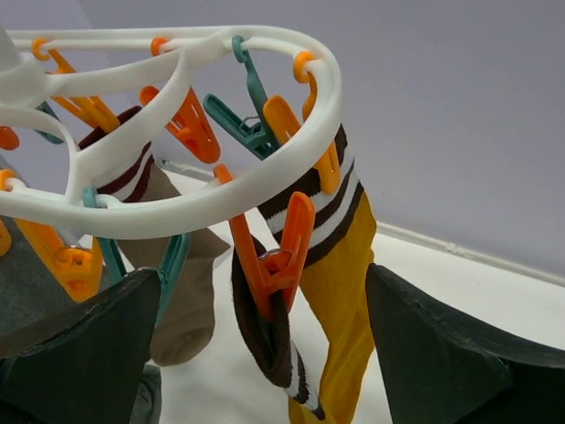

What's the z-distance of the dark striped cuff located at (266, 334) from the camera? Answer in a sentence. It's about 0.164 metres away.
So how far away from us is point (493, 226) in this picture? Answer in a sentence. The depth is 0.539 metres.
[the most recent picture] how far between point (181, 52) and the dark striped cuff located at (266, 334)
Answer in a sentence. My estimate is 0.127 metres.
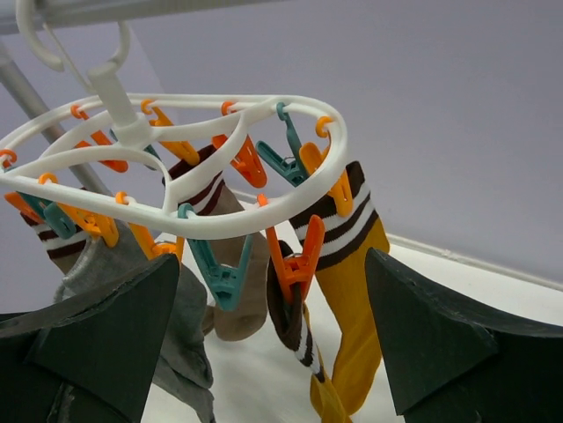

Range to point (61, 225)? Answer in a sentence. The depth is 0.261 metres.
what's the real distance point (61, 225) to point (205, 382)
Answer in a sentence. It's about 0.206 metres.
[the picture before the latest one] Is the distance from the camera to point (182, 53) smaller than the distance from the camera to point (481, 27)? Yep.
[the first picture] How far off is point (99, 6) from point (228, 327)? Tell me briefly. Approximately 0.525 metres.
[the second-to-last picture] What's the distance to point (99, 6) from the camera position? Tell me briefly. Around 0.629 metres.
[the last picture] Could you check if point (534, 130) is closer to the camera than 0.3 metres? Nope.
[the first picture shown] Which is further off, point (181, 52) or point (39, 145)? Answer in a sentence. Point (39, 145) lies farther out.
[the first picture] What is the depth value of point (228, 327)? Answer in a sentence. Its depth is about 0.557 metres.
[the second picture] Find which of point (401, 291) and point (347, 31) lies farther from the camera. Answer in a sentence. Point (347, 31) is the farther one.
